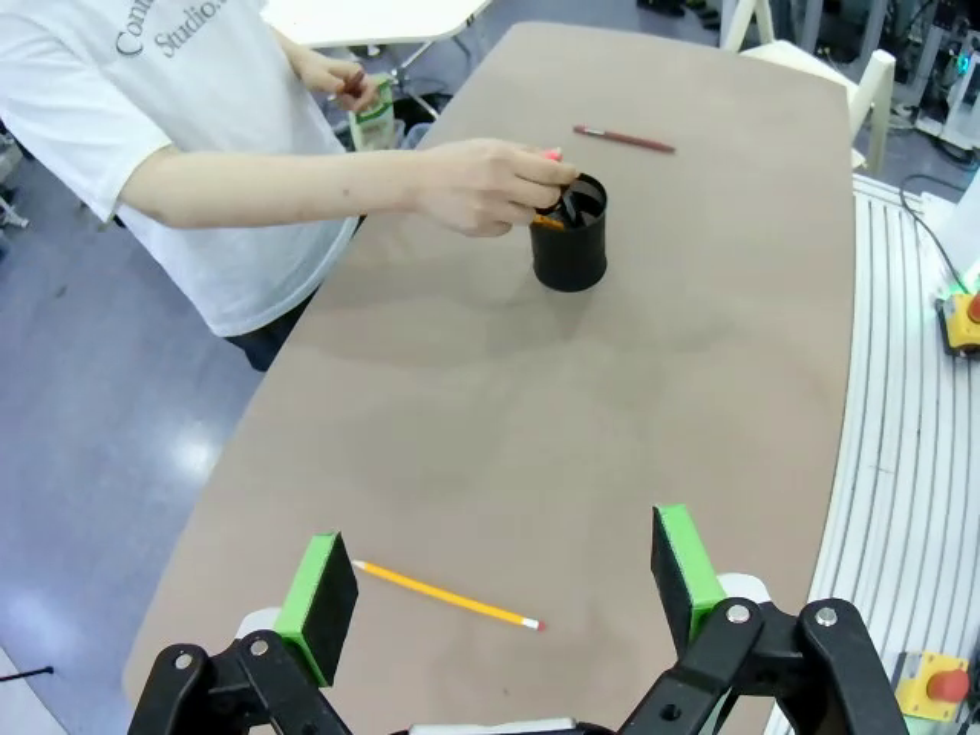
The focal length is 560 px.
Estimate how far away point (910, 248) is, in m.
0.695
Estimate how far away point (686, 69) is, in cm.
75.4
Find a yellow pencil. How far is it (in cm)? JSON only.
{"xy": [369, 567], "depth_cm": 48.2}
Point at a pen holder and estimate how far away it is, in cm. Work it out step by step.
Pixel: (570, 241)
Edges: (530, 232), (603, 234)
Size in the image = √((603 − 530)² + (234 − 232)²) = 73 px
Physical size ≈ 7.3 cm
Depth = focal length × physical size ÷ size in the image = 560 × 7.3 ÷ 73 = 56.0 cm
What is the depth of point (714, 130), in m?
0.680
